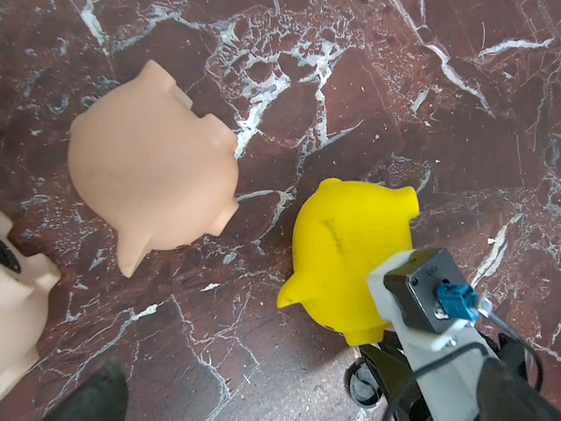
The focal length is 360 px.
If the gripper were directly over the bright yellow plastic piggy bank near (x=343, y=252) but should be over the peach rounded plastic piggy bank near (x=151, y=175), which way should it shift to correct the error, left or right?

Left

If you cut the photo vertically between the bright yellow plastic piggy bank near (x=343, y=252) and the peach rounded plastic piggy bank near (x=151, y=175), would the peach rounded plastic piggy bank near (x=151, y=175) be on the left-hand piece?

Yes

